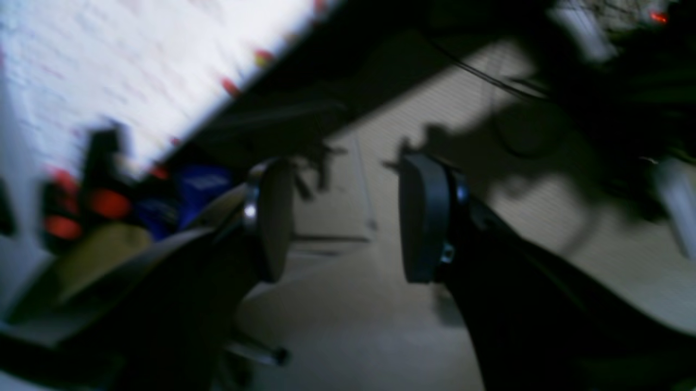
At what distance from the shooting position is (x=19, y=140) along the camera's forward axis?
15.73 inches

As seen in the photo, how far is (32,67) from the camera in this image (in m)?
0.329

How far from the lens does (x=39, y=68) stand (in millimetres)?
322

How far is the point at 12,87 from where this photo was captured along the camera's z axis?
36.9 centimetres

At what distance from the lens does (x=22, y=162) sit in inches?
16.29
